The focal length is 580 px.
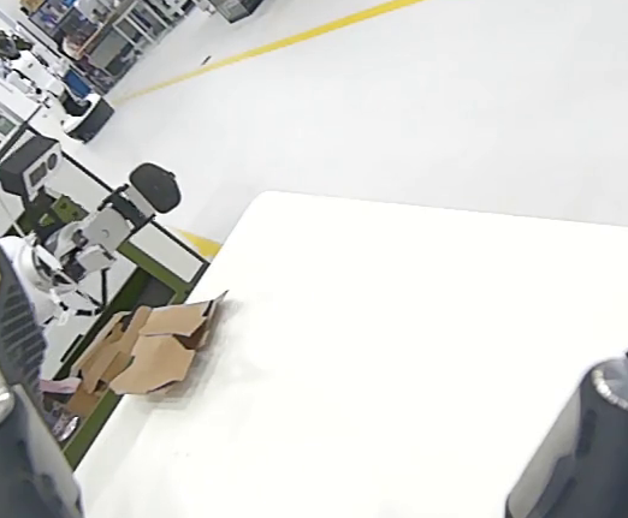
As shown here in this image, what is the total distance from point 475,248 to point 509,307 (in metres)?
0.079

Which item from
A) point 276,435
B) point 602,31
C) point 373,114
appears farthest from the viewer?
point 373,114

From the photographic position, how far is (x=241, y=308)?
0.730 metres

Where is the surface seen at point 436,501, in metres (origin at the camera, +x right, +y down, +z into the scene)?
(0.084, 0.169, 0.410)

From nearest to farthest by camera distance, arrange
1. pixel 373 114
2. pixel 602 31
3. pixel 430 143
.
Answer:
pixel 602 31 < pixel 430 143 < pixel 373 114

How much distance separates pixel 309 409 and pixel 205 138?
292.0 cm

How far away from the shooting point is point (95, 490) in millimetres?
722

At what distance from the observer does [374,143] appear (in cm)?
201.9

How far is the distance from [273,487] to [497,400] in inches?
8.81

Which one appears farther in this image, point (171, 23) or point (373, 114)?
point (171, 23)

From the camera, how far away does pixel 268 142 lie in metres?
2.664

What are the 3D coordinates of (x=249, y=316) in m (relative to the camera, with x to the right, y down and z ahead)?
(-0.082, 0.066, 0.708)

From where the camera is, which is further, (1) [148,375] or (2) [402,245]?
(1) [148,375]

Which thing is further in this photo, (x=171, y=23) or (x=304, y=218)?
(x=171, y=23)

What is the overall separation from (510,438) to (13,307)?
1.195ft

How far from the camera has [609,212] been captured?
1189mm

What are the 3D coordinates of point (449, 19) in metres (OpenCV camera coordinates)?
(0.530, -0.962, 2.171)

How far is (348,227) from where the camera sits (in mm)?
668

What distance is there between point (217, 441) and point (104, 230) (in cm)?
25.0

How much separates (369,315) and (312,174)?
1.686m

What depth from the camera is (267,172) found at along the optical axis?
8.147 feet

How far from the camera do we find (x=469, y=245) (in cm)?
51.9

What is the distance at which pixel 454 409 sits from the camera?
0.439 meters
